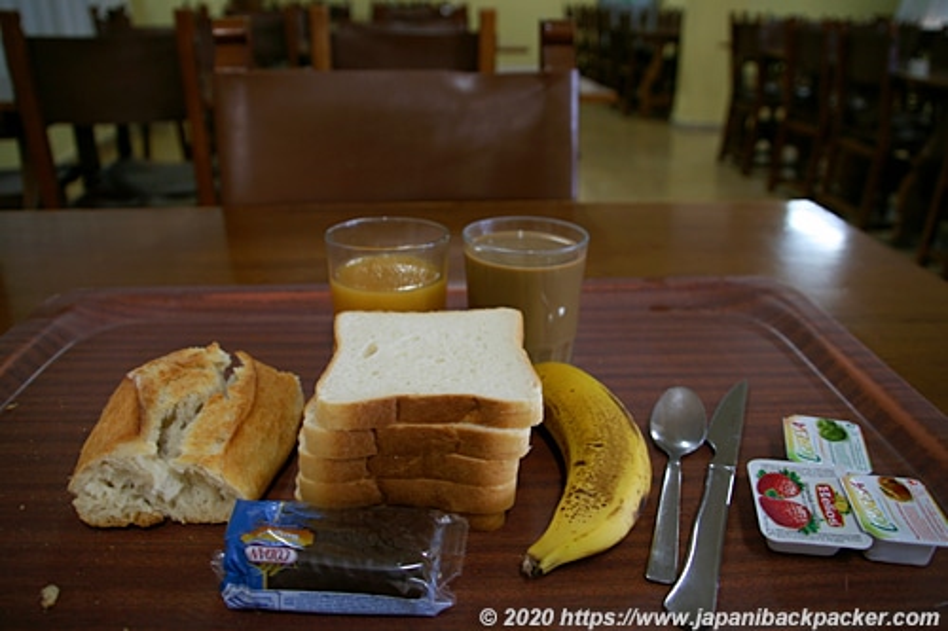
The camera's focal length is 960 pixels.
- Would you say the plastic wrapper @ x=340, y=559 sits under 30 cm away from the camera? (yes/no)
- No
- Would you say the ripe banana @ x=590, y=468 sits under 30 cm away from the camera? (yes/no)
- No
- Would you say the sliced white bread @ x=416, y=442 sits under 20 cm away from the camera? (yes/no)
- No
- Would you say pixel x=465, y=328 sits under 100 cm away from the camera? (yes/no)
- Yes
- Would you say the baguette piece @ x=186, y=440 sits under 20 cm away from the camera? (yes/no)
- No
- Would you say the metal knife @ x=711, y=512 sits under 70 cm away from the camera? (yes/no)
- Yes
